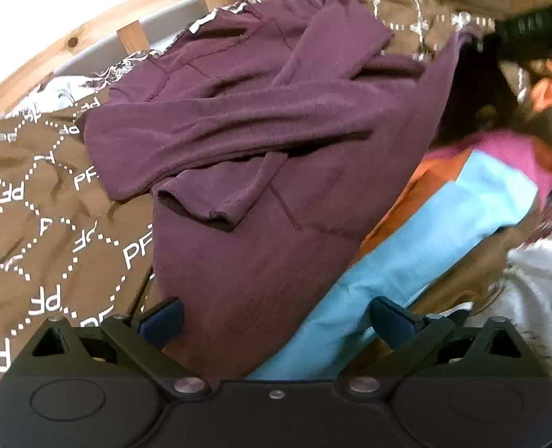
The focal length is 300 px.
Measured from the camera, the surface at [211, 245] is twenty-one centimetres away.
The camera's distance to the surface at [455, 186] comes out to seventeen centimetres.
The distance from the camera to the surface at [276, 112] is twenty-six centimetres.
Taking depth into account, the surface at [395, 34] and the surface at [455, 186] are thirty-one centimetres apart.
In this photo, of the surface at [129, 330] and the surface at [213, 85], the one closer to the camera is the surface at [129, 330].
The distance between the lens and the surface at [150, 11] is forty-three centimetres.
